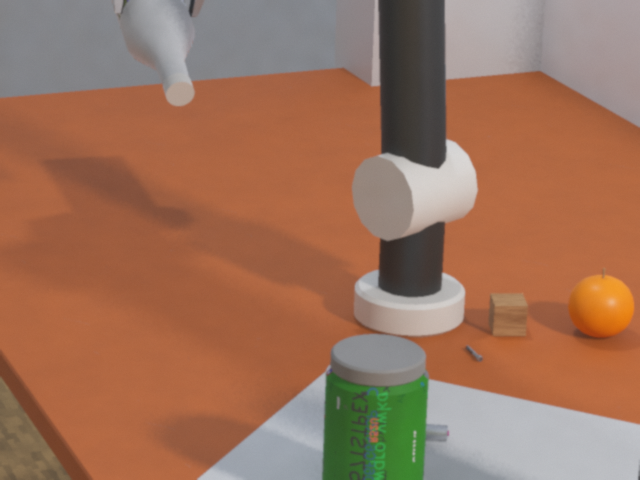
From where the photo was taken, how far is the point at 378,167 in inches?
85.67

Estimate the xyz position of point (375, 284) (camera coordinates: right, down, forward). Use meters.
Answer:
(0.056, 0.045, 2.247)

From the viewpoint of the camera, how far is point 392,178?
7.104 ft

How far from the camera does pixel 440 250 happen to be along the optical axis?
2.218 m

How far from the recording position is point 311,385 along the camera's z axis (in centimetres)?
209.3

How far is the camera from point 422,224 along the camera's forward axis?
85.79 inches

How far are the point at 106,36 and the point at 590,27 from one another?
5.685ft

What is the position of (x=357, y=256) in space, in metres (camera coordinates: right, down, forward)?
(0.040, 0.018, 2.418)

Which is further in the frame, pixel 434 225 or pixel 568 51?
pixel 568 51

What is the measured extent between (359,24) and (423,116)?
2.940 ft

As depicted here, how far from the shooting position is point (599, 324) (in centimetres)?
219.8

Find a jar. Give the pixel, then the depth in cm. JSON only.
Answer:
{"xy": [375, 409], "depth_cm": 180.0}

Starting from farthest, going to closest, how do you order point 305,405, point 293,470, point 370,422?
point 305,405, point 293,470, point 370,422

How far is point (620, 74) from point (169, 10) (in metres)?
0.760

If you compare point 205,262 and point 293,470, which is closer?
point 293,470

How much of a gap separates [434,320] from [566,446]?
0.265 metres

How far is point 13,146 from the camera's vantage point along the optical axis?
273.3 cm

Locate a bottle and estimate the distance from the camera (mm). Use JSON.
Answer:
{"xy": [161, 42], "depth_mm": 2373}

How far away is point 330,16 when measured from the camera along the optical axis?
4.421 meters
